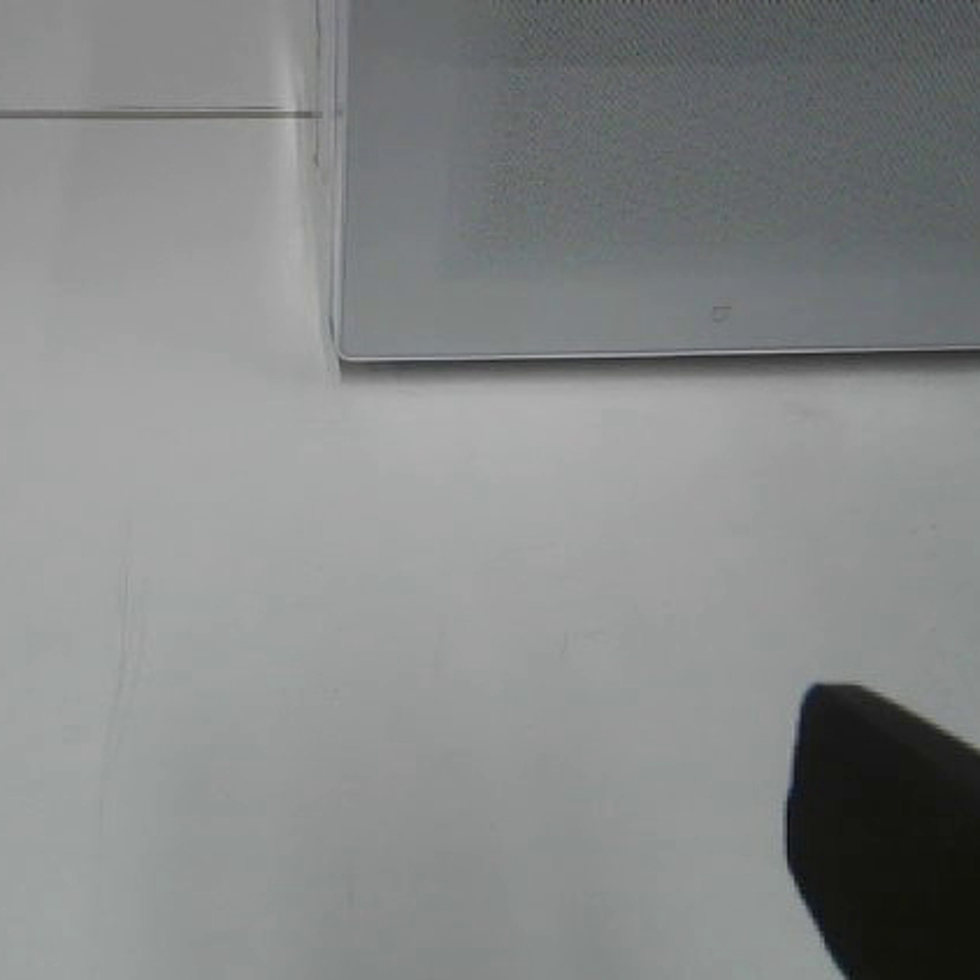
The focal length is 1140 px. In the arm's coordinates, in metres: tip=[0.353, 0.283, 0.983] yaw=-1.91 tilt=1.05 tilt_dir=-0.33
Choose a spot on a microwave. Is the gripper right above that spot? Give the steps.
Microwave: pixel (690, 189)
Going straight down, the gripper lands: below the image
Offset right in the image ≈ 0.144 m
Offset up in the image ≈ 0.339 m
Image right, in the arm's axes = (cos(yaw), sin(yaw)) = (cos(-1.91), sin(-1.91)) = (-0.333, -0.943)
Image up, in the arm's axes = (-sin(yaw), cos(yaw)) = (0.943, -0.333)
Move = offset right × image right + offset up × image up = 0.144 × (-0.333, -0.943) + 0.339 × (0.943, -0.333) = (0.272, -0.249) m
Goal = tip + move = (0.353, 0.283) + (0.272, -0.249) = (0.625, 0.034) m
Length of the move = √(0.272² + (-0.249)²) = 0.369 m
Lined up (within 0.02 m)? 0.369 ≥ 0.02, so no
